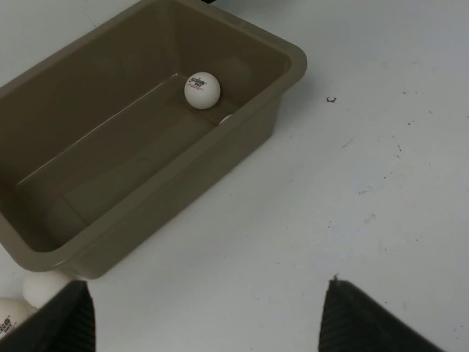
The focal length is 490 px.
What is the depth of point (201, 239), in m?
0.455
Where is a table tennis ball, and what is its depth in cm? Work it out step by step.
Pixel: (202, 86)
Endpoints: (202, 72), (202, 109)
Size in the image = 109 - 72 = 37 px
Real size ≈ 4.1 cm
Depth = focal length × real size / size in the image = 490 × 4.1 / 37 = 54.3 cm
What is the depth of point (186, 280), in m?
0.428
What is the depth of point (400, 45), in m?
0.608
